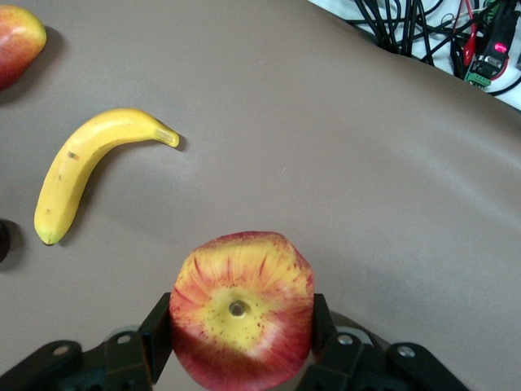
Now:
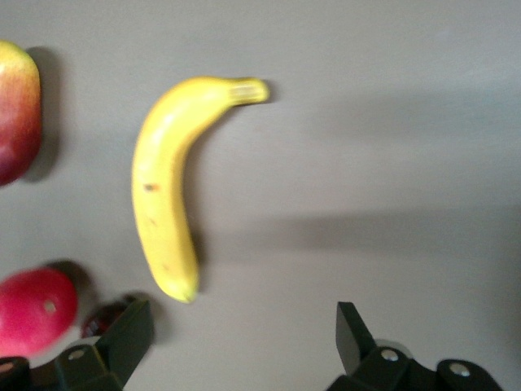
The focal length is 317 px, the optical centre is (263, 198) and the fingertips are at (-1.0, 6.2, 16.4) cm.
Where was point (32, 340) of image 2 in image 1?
out of view
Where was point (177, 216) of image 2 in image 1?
[78, 183]
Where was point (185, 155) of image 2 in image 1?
[108, 149]
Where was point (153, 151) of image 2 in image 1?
[88, 136]
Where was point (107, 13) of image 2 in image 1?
[115, 41]
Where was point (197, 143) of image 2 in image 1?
[121, 147]
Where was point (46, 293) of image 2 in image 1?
out of view
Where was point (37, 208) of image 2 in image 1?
out of view
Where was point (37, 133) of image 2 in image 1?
[15, 78]
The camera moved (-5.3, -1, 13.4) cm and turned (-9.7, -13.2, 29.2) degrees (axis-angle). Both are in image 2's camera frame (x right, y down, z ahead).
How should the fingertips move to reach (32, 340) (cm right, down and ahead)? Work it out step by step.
Same point in image 1: out of view, so can't triangulate
Depth by eye ≈ 26.4 cm
Right of the camera ≈ -19.5 cm
Down from the camera ≈ 11.9 cm
From the fingertips = (right, down, depth) - fingertips = (-19.5, 11.9, 26.4) - (-1.0, 6.2, 16.4) = (-18.5, 5.7, 10.0) cm
Would the fingertips close on that exact spot? no
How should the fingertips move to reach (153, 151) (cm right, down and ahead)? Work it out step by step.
Same point in image 1: (88, 136)
Lens distortion: small
Without the rotation = (88, 136) rotated by (9.7, 13.2, -29.2) degrees = (149, 160)
Shift in y = 160 - 151 = 9 px, too small to triangulate
Depth by eye ≈ 22.9 cm
Right of the camera = (x - centre x) × depth / focal length = (153 - 263) × 22.9 / 317 = -7.9 cm
Down from the camera = (y - centre y) × depth / focal length = (151 - 198) × 22.9 / 317 = -3.4 cm
From the fingertips = (right, down, depth) - fingertips = (-7.9, -3.4, 22.9) - (-1.0, 6.2, 16.4) = (-6.9, -9.6, 6.5) cm
Would the fingertips close on that exact spot? no
